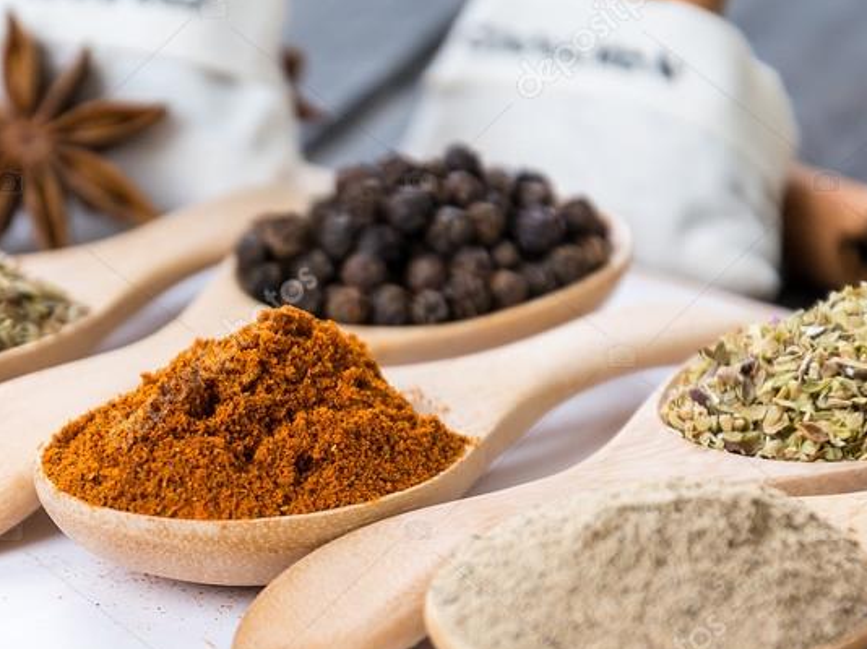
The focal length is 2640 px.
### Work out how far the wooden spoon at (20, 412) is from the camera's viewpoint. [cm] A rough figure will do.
29 centimetres

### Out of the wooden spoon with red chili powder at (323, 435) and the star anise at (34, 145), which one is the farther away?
the star anise

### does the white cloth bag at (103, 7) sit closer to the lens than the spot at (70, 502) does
no

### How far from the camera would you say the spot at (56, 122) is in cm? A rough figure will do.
37 centimetres

